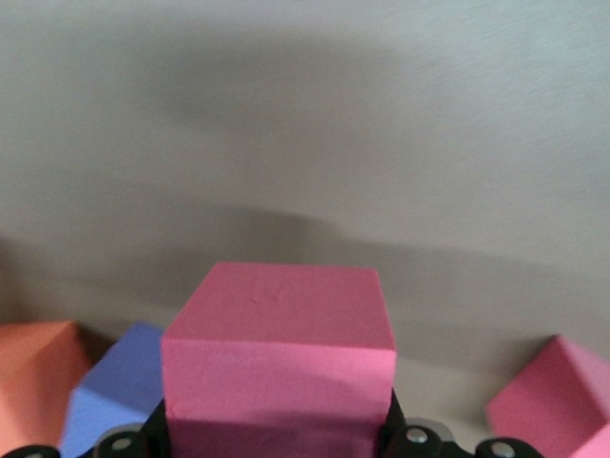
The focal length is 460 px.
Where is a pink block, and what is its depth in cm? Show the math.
Pixel: (280, 349)
Edges: (164, 384), (392, 384)
Span in the image = 392 - 164 = 228 px
True span: about 5.8 cm
Depth = focal length * true span / span in the image = 460 * 5.8 / 228 = 11.7 cm
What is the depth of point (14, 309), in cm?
27.5
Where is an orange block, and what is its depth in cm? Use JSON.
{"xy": [1, 388], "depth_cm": 22.3}
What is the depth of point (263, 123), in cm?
21.4
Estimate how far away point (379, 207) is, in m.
0.221
